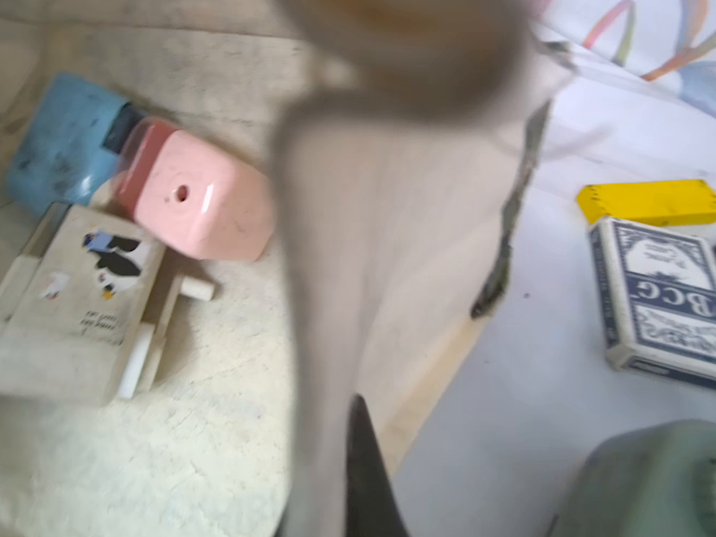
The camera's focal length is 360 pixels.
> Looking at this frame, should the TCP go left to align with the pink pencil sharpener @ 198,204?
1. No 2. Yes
2
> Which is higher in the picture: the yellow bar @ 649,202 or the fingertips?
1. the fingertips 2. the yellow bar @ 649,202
2
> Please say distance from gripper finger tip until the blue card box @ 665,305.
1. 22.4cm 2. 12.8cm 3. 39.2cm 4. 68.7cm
1
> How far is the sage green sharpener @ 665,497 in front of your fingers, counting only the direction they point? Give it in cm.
0.9cm
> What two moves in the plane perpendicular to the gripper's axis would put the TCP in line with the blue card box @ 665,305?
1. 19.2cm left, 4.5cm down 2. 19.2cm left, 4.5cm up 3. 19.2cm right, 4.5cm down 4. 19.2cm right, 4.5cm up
3
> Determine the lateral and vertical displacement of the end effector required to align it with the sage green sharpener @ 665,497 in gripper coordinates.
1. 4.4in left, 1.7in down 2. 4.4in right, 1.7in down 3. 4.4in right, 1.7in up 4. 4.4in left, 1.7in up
2
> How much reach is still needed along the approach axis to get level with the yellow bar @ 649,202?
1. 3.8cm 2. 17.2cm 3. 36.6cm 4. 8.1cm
2
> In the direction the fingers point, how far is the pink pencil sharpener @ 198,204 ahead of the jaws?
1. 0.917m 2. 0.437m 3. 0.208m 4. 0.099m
4
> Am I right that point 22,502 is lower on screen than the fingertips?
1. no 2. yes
2
